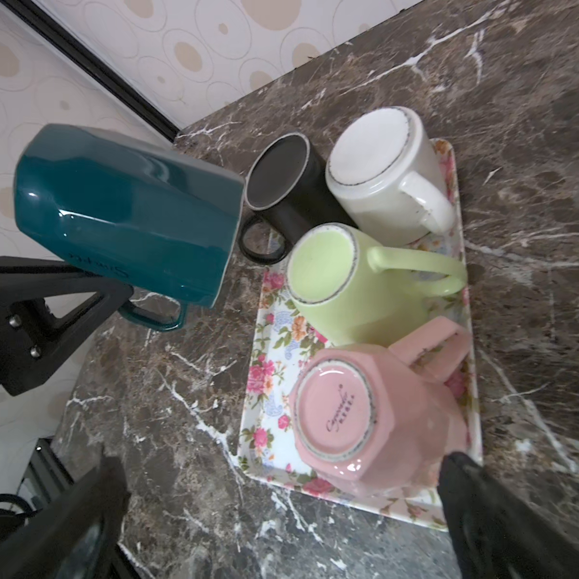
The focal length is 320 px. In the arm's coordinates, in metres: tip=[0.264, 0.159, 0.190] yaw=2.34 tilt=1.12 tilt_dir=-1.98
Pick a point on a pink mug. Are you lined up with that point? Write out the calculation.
Pink mug: pixel (377, 415)
Where the gripper would land, going straight down: (396, 478)
Gap right in the image ~ 0.002 m
Gap up in the image ~ 0.024 m
Image right, in the arm's axes = (cos(yaw), sin(yaw)) = (cos(2.34), sin(2.34)) = (-0.696, 0.718)
Image up, in the arm's axes = (-sin(yaw), cos(yaw)) = (-0.718, -0.696)
Move = gap right * image right + gap up * image up = 0.002 * (-0.696, 0.718) + 0.024 * (-0.718, -0.696) = (-0.019, -0.015) m
New position = tip + move = (0.264, 0.159) + (-0.019, -0.015) = (0.245, 0.144) m
Length of the move = sqrt((-0.019)**2 + (-0.015)**2) = 0.024 m
Lined up (within 0.02 m)? 0.024 >= 0.02, so no
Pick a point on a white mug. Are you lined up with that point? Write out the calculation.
White mug: pixel (383, 173)
Where the gripper would land, going straight down: (396, 478)
Gap right in the image ~ 0.018 m, after correcting for the viewing angle (in raw pixels, the point is left of the landing spot)
Gap up in the image ~ 0.183 m
Image right, in the arm's axes = (cos(yaw), sin(yaw)) = (cos(2.34), sin(2.34)) = (-0.696, 0.718)
Image up, in the arm's axes = (-sin(yaw), cos(yaw)) = (-0.718, -0.696)
Move = gap right * image right + gap up * image up = 0.018 * (-0.696, 0.718) + 0.183 * (-0.718, -0.696) = (-0.144, -0.114) m
New position = tip + move = (0.264, 0.159) + (-0.144, -0.114) = (0.120, 0.045) m
Length of the move = sqrt((-0.144)**2 + (-0.114)**2) = 0.184 m
Lined up (within 0.02 m)? 0.184 >= 0.02, so no
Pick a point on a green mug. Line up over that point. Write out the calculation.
Green mug: pixel (358, 292)
Where the gripper would land, going straight down: (396, 478)
Gap right in the image ~ -0.006 m
Gap up in the image ~ 0.094 m
Image right, in the arm's axes = (cos(yaw), sin(yaw)) = (cos(2.34), sin(2.34)) = (-0.696, 0.718)
Image up, in the arm's axes = (-sin(yaw), cos(yaw)) = (-0.718, -0.696)
Move = gap right * image right + gap up * image up = -0.006 * (-0.696, 0.718) + 0.094 * (-0.718, -0.696) = (-0.063, -0.070) m
New position = tip + move = (0.264, 0.159) + (-0.063, -0.070) = (0.201, 0.089) m
Length of the move = sqrt((-0.063)**2 + (-0.070)**2) = 0.094 m
Lined up before the move (within 0.02 m)? 0.094 >= 0.02, so no
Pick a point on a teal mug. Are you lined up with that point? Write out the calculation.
Teal mug: pixel (132, 210)
Where the gripper would land, going straight down: (396, 478)
Gap right in the image ~ -0.072 m
Gap up in the image ~ 0.109 m
Image right, in the arm's axes = (cos(yaw), sin(yaw)) = (cos(2.34), sin(2.34)) = (-0.696, 0.718)
Image up, in the arm's axes = (-sin(yaw), cos(yaw)) = (-0.718, -0.696)
Move = gap right * image right + gap up * image up = -0.072 * (-0.696, 0.718) + 0.109 * (-0.718, -0.696) = (-0.028, -0.128) m
New position = tip + move = (0.264, 0.159) + (-0.028, -0.128) = (0.236, 0.031) m
Length of the move = sqrt((-0.028)**2 + (-0.128)**2) = 0.131 m
Lined up (within 0.02 m)? 0.131 >= 0.02, so no
